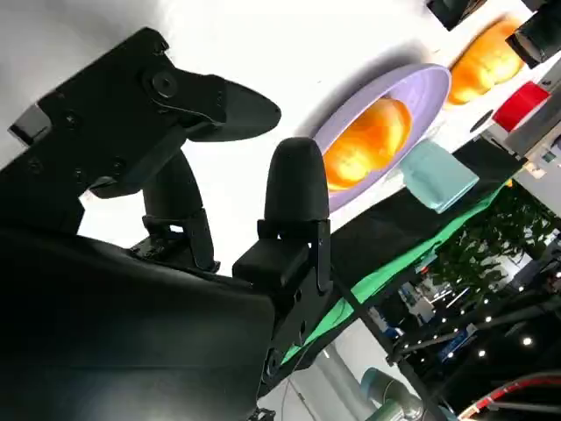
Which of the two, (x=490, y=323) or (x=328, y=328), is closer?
(x=328, y=328)

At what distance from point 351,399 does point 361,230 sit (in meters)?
0.896

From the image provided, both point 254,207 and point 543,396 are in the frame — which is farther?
point 543,396

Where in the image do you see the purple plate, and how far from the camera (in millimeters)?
(420, 87), 332 millimeters

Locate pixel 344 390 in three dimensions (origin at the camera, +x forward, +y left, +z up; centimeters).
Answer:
(146.3, -27.5, -75.9)

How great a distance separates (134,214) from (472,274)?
4.648 meters

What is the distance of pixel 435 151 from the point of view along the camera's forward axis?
514 millimetres

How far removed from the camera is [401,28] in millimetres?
247

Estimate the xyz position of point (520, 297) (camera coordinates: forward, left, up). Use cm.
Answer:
(439.4, -309.4, -108.6)

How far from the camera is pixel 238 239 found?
367 mm

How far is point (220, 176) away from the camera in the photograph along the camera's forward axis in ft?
0.825

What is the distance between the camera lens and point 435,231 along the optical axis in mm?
996

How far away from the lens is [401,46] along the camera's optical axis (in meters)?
0.267

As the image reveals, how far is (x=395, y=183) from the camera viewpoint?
24.92 inches

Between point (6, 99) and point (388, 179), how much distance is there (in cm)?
52.6

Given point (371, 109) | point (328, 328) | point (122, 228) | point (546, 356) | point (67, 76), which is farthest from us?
point (546, 356)

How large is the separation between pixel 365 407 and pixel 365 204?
3.844 feet

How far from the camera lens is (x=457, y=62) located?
366mm

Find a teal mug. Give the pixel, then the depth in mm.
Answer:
(436, 175), 497 mm
